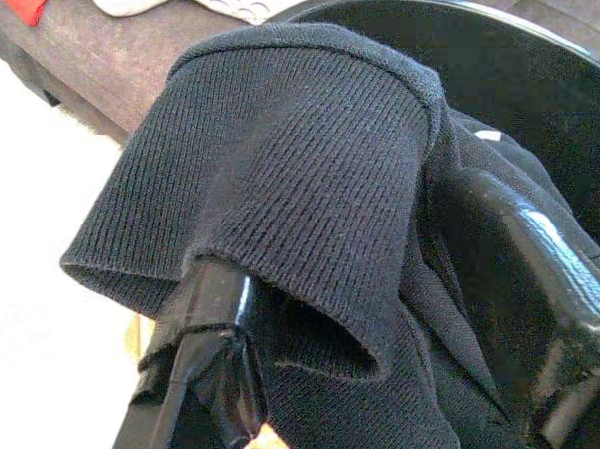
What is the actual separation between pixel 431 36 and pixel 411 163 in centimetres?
24.7

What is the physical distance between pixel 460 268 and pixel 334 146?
0.141ft

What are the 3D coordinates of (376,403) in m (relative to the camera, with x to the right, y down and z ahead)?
(0.018, 0.041, 0.092)

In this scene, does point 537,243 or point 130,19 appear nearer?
point 537,243

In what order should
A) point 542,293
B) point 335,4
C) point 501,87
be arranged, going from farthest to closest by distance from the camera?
point 501,87 → point 335,4 → point 542,293

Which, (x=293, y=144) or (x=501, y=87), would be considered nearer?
(x=293, y=144)

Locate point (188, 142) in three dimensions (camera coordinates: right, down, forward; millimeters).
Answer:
(-25, -18, 90)

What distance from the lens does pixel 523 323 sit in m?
0.064

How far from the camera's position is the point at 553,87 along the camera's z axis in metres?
0.283

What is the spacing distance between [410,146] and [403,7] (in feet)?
0.742

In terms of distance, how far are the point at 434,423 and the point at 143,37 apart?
0.715 m

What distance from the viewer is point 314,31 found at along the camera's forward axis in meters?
0.089

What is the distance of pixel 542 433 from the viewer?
6.2cm

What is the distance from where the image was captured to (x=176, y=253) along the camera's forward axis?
0.081 meters

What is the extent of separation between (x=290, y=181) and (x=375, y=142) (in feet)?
0.063

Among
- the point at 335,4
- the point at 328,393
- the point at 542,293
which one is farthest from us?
the point at 335,4

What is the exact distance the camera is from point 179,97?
0.095 meters

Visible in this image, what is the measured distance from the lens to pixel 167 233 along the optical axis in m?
0.082

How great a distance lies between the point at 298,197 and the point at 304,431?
0.200ft

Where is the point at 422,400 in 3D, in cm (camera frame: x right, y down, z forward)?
(2.9, 4.1, 9.4)

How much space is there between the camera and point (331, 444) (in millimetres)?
94

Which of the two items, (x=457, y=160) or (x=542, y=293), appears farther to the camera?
(x=457, y=160)

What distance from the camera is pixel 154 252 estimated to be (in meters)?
0.081
